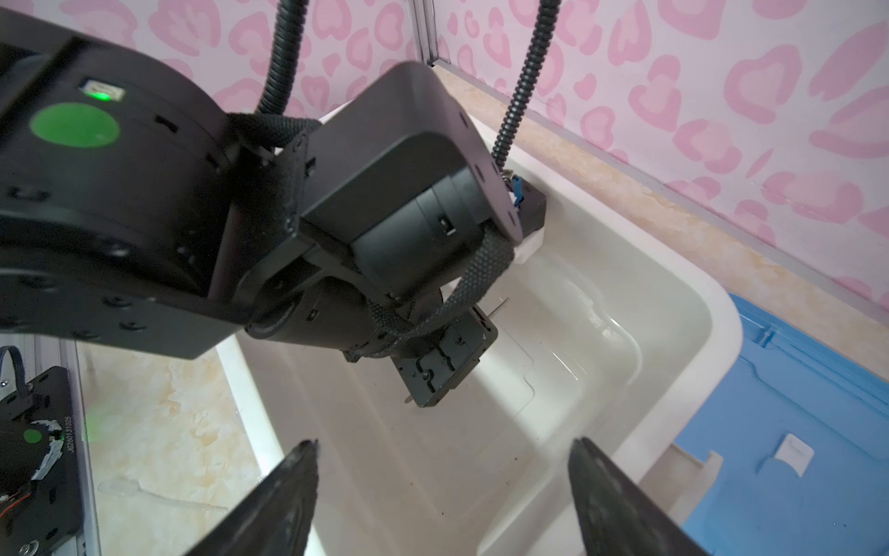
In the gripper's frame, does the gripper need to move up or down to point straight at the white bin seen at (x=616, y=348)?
down
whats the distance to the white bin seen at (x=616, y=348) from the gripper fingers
around 7.8 in
